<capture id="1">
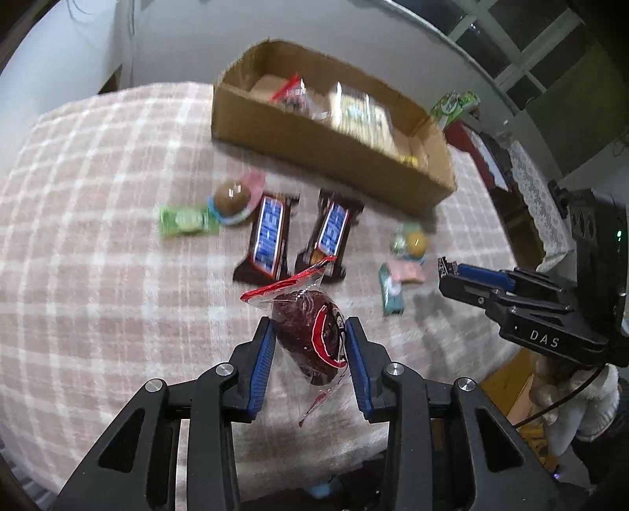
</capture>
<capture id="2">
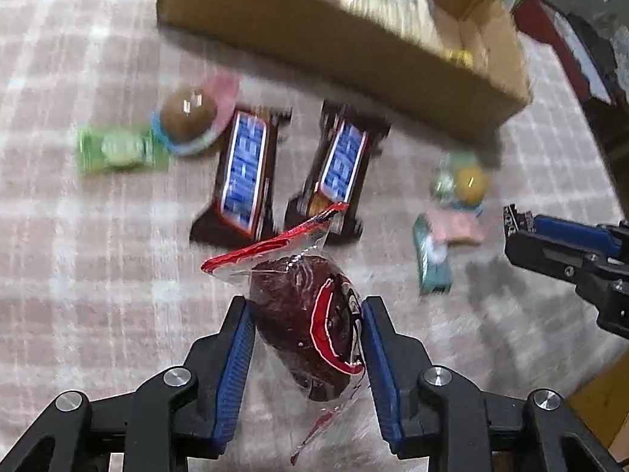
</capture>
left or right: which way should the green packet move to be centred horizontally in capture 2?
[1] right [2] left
[1]
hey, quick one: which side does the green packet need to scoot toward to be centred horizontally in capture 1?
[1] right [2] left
[1]
